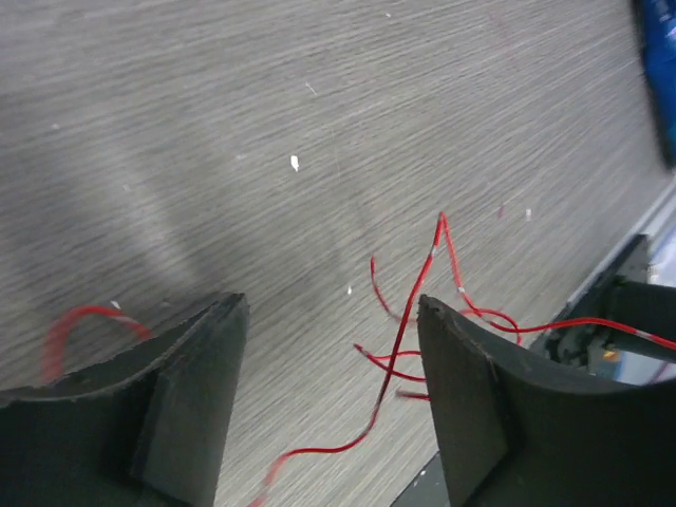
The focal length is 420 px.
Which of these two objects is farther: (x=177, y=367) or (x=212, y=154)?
(x=212, y=154)

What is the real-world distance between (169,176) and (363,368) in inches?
4.80

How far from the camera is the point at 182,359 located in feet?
0.294

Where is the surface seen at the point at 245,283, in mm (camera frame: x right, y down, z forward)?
(-35, 10, 154)

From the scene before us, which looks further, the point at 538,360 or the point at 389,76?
the point at 389,76

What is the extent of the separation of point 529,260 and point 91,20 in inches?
10.69

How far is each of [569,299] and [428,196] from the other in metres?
0.200

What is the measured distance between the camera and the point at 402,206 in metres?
0.201

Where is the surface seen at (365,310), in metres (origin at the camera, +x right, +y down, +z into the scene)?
(0.013, 0.025, 0.194)

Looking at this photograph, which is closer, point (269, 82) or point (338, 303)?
point (269, 82)

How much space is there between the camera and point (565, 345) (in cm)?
31.8

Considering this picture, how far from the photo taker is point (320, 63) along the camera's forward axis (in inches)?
6.41

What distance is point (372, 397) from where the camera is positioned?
0.204 m

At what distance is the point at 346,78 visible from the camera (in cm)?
17.2

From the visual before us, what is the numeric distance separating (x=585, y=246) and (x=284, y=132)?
293 mm

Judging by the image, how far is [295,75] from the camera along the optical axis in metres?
0.157

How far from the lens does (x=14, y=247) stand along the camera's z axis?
11.1 cm
